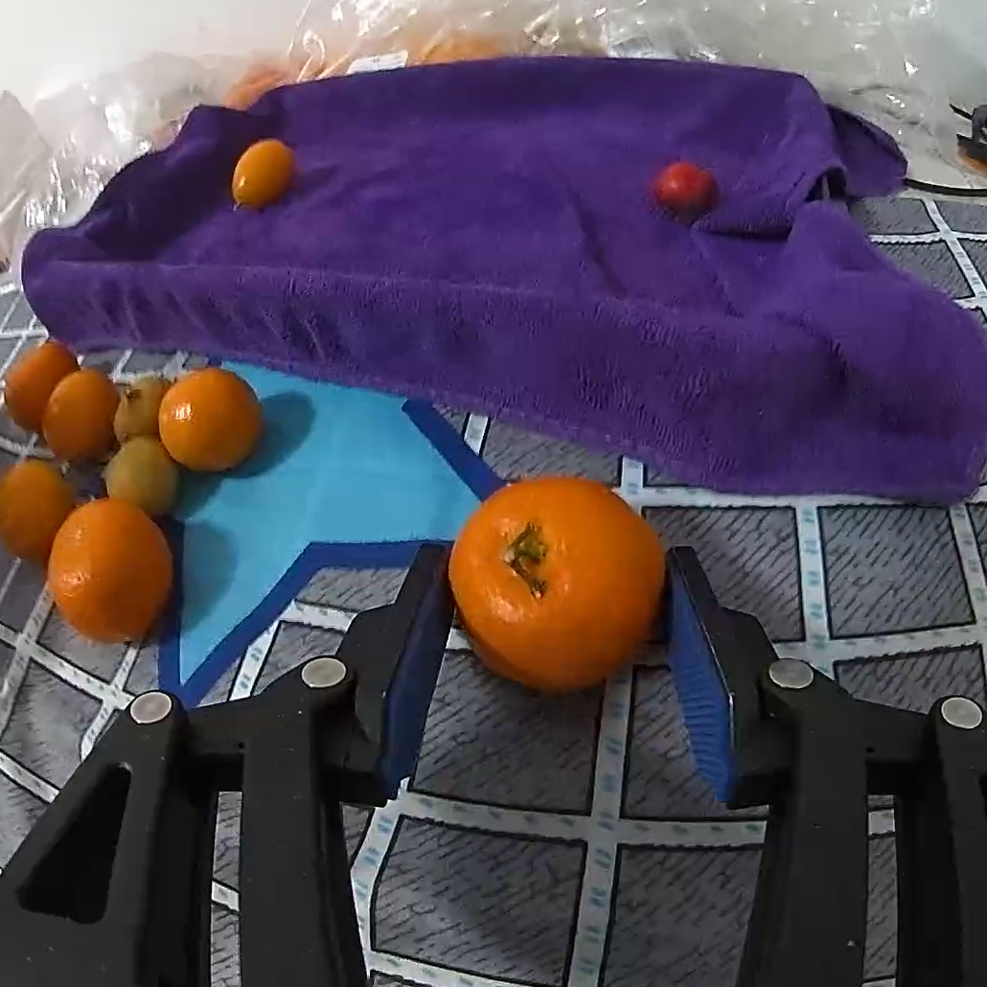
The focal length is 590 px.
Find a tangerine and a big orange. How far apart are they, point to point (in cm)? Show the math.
Tangerine: at (209, 413), depth ≈ 14.6 cm
Big orange: at (555, 564), depth ≈ 9.7 cm
Gap in the image plane ≈ 10.0 cm
Depth gap = 14.6 - 9.7 = 4.9 cm
Straight-line distance = sqrt(gap in the image plane^2 + depth gap^2) = sqrt(10.0^2 + 4.9^2) = 11.1 cm
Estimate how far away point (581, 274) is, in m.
0.187
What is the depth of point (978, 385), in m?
0.117
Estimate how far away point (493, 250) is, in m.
0.206
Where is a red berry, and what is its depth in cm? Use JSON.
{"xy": [683, 189], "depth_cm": 19.3}
